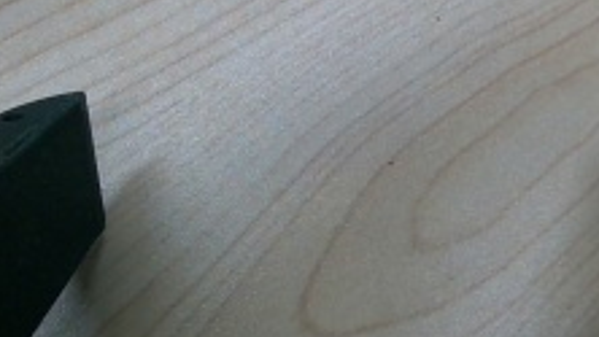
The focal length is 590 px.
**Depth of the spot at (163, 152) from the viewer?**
8.2 centimetres

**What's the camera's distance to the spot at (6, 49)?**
8.9 centimetres

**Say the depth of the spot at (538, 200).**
7.8 centimetres

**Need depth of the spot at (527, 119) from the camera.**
8.1 centimetres

